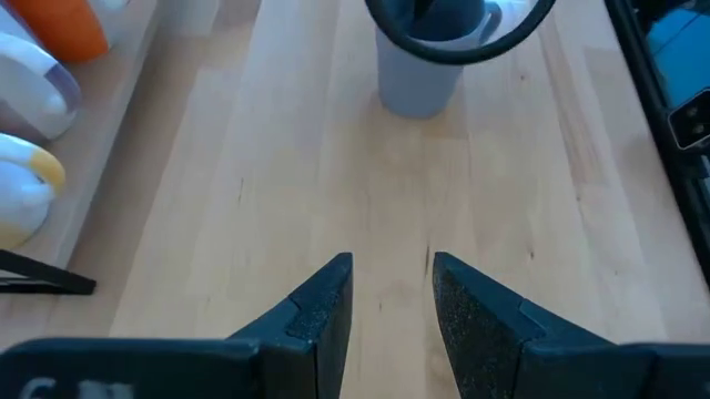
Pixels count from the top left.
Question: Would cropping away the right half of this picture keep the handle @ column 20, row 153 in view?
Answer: Yes

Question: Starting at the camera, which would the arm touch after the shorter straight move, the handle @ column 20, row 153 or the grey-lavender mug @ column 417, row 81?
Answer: The handle

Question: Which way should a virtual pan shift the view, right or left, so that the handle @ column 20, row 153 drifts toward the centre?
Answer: Left

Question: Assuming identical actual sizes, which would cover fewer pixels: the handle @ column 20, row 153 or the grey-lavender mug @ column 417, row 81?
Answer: The grey-lavender mug

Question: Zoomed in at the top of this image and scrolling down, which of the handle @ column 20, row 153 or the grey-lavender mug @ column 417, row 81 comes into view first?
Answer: The grey-lavender mug

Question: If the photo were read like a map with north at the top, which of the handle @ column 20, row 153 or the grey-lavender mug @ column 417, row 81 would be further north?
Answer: The grey-lavender mug

